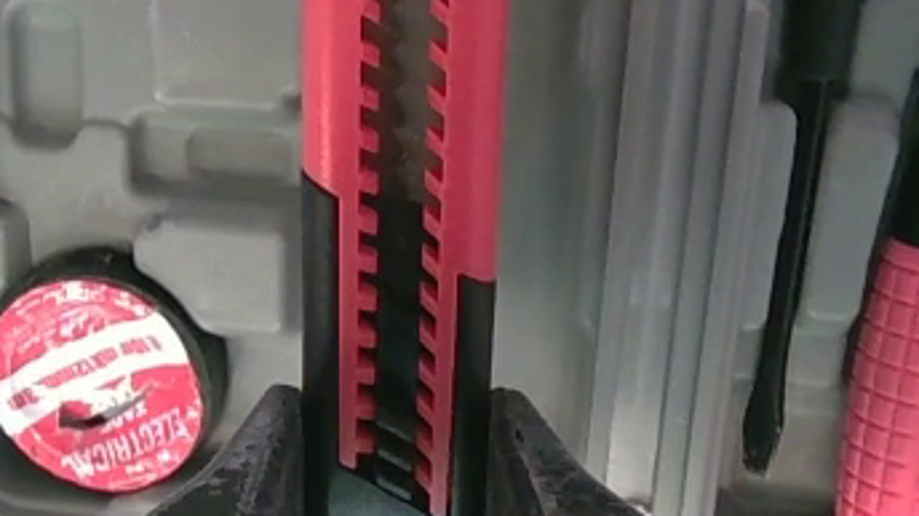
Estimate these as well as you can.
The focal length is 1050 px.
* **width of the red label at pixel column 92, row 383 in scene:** 4.2 centimeters
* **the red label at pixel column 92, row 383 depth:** 19.0 centimeters
